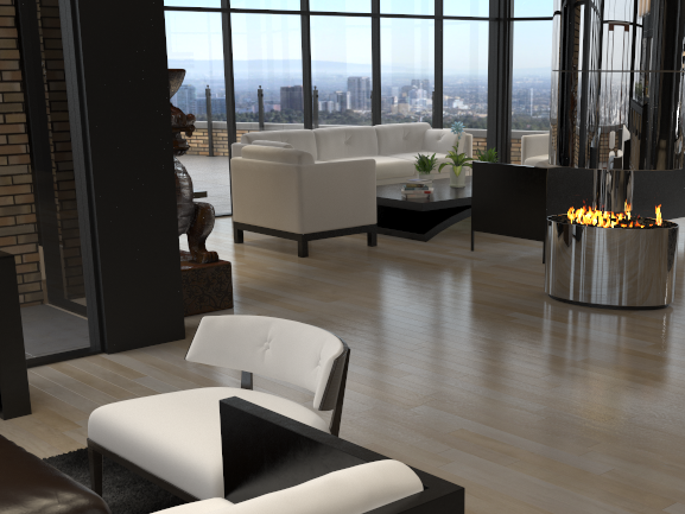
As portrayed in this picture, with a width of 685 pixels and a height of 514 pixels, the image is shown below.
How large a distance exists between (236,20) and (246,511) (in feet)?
31.3

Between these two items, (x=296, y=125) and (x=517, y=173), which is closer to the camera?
(x=517, y=173)

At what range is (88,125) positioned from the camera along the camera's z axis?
5.62 metres

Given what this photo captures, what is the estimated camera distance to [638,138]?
21.0 ft

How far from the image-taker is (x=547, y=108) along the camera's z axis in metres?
13.2

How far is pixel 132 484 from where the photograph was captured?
396 centimetres

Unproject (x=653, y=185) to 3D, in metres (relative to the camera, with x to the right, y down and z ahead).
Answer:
(2.69, -0.62, 9.01)

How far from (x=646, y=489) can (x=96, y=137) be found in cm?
338

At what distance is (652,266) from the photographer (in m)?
6.54

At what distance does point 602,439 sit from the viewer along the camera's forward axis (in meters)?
4.34

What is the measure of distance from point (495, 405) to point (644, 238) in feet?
7.26

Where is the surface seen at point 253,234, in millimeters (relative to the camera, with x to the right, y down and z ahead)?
(-817, -199, 9847)

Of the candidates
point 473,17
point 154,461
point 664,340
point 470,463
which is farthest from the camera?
point 473,17

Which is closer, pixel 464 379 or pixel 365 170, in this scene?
pixel 464 379

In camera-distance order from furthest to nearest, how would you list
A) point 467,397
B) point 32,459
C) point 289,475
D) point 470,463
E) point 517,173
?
point 517,173 > point 467,397 > point 470,463 > point 32,459 > point 289,475

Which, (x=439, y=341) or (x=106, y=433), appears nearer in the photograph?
(x=106, y=433)

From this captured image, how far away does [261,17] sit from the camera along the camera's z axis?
1107cm

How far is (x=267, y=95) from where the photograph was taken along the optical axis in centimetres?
1123

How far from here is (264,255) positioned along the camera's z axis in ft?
28.7

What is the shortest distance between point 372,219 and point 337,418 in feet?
18.7

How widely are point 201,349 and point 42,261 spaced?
2162 millimetres

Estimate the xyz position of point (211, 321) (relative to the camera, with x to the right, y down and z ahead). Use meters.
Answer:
(-0.47, 0.23, 3.81)

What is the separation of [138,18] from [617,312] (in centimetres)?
334
